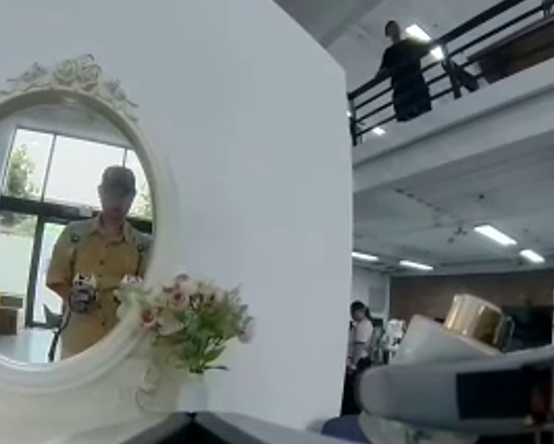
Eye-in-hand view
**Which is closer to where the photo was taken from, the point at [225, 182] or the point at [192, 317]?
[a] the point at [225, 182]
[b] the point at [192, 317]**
[b] the point at [192, 317]

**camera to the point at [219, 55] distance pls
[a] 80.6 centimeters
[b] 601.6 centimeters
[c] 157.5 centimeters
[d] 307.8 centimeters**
[a] 80.6 centimeters

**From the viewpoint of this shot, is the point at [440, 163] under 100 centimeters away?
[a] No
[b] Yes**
[a] No

